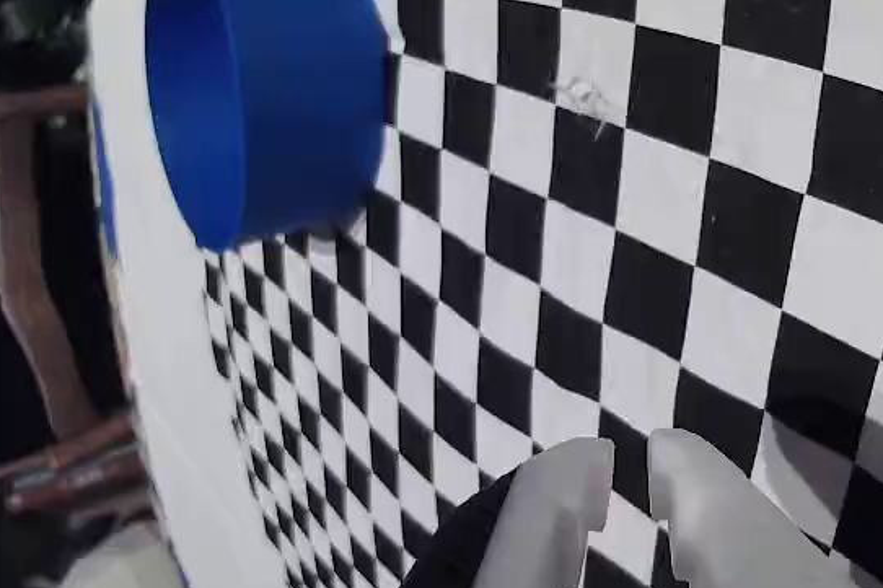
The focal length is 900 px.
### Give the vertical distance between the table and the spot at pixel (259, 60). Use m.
0.036 m

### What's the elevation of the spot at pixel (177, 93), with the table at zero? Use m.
0.029 m

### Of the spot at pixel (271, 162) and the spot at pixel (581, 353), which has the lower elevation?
the spot at pixel (581, 353)

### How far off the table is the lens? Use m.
0.117 m

